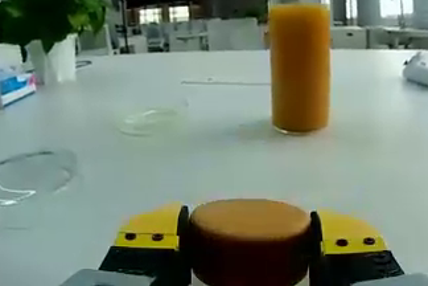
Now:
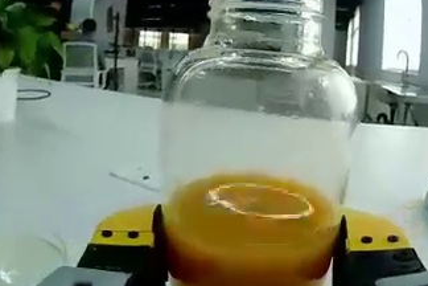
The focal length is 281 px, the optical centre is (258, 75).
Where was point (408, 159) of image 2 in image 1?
[394, 62]
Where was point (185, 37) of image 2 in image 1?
[185, 10]
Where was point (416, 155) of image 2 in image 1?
[401, 61]
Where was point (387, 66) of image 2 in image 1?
[385, 14]
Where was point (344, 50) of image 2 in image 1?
[343, 3]
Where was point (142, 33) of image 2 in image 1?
[141, 12]
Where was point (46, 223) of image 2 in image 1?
[154, 105]
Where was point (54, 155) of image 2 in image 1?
[131, 84]
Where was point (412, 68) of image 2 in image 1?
[407, 12]
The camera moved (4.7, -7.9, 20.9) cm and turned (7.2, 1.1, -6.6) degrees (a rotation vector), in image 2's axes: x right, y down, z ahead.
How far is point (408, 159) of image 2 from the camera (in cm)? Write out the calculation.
Same point in image 1: (394, 62)
Lens distortion: too large to triangulate
Depth by eye ≈ 51.5 cm
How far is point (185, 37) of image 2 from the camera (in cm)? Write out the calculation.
Same point in image 1: (185, 10)
Lens distortion: small
Corrected for the turn = (185, 10) rotated by (-7.2, -1.1, 6.6) degrees = (187, 38)
Shift in x = 187 - 185 = 2 px, too small to triangulate
Depth by eye ≈ 492.4 cm
